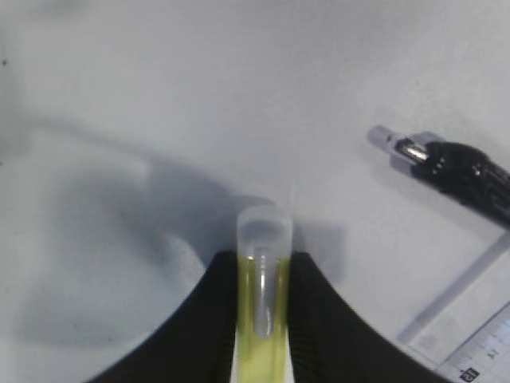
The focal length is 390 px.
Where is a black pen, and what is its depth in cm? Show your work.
Position in the image: (457, 169)
Edges: (439, 190), (464, 144)
Apparent span = √((464 − 439)² + (190 − 144)²) = 52 px
True span ≈ 1.3 cm
Depth = focal length × true span ÷ apparent span = 390 × 1.3 ÷ 52 = 9.8 cm
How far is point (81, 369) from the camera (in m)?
0.131
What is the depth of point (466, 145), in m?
0.105
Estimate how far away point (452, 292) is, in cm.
12.8
